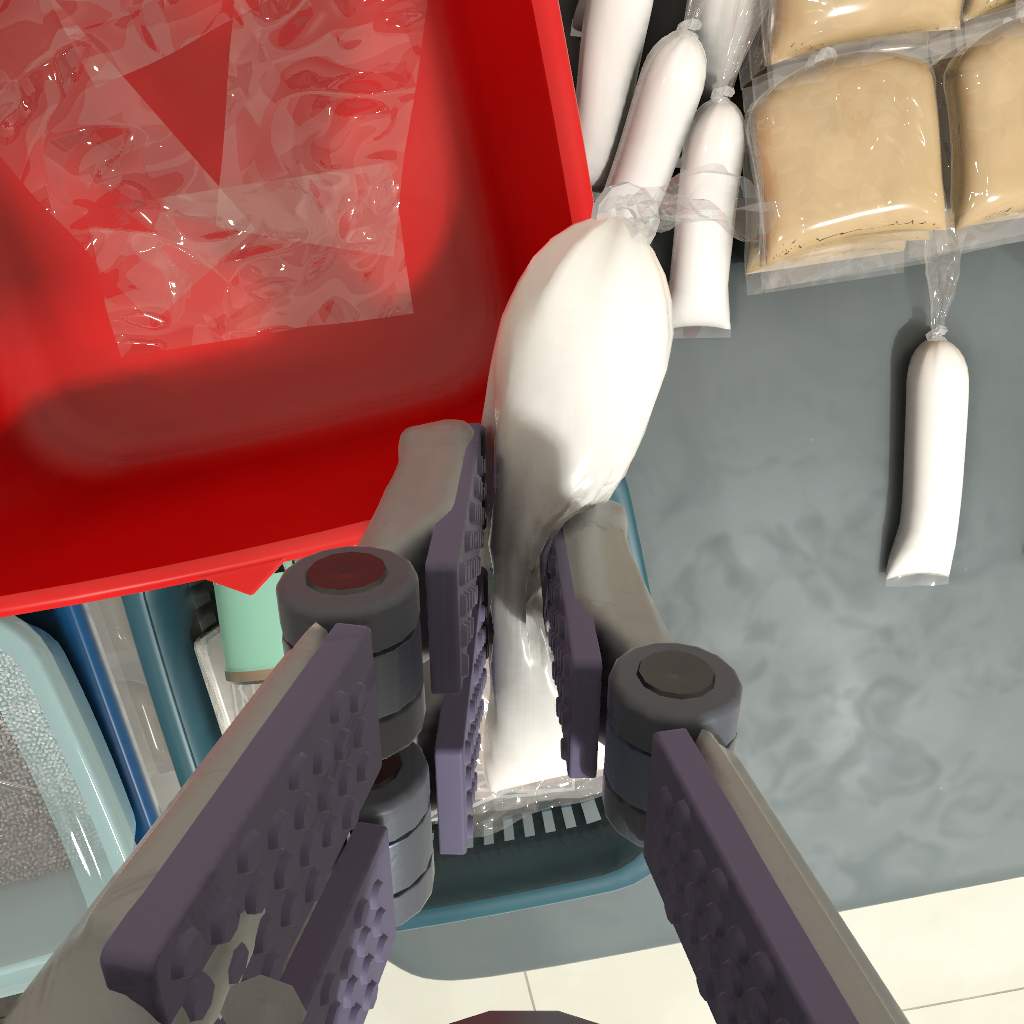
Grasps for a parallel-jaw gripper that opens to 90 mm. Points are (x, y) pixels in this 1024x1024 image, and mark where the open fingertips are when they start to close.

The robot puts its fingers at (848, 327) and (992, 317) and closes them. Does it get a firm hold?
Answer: No

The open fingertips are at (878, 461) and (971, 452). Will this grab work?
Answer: Yes

